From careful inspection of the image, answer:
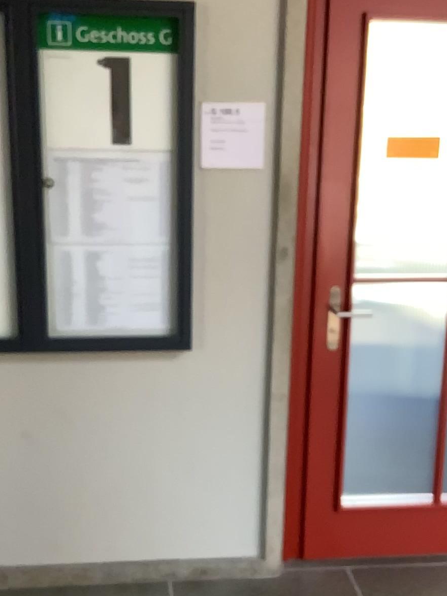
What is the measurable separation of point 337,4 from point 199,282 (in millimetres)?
1031

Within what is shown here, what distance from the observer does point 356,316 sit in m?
2.98

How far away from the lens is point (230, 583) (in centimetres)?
295

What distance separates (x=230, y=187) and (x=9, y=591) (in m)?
1.61

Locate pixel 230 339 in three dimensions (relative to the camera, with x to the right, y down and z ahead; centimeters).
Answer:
(2, 15, 288)

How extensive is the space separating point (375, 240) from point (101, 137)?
3.34ft

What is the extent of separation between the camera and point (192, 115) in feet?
8.86

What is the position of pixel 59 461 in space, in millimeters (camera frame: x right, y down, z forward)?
(-582, 579, 2897)

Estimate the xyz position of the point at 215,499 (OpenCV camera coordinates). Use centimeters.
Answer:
(-3, 74, 300)

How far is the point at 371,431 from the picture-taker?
3083 millimetres

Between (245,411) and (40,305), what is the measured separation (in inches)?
32.2

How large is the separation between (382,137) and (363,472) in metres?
1.25

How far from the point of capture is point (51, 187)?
269 centimetres

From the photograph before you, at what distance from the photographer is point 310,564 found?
308cm

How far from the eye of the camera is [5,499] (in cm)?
290

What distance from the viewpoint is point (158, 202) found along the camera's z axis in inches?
108

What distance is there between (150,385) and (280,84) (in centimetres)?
111

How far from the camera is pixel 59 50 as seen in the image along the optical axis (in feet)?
8.51
